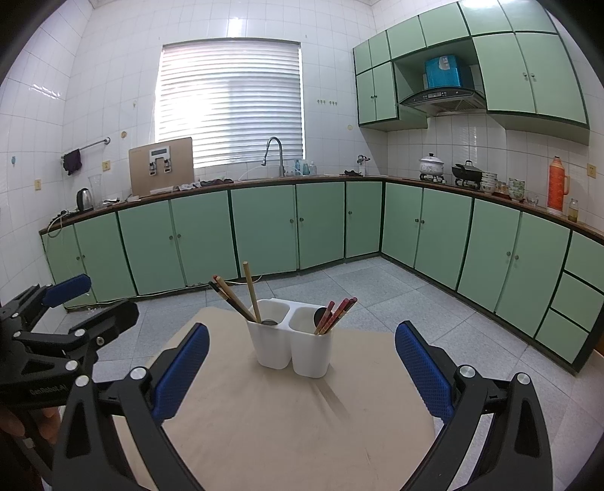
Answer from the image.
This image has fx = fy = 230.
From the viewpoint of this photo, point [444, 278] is 1.50m away.
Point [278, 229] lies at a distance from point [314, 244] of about 0.34m.
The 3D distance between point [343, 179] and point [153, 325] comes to 1.78m.
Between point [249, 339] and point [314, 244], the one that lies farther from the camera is point [314, 244].
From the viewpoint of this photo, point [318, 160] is 2.22m away.
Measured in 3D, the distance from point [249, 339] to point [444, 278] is 1.55m.
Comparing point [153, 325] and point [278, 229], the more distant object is point [278, 229].
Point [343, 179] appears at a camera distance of 1.80m.
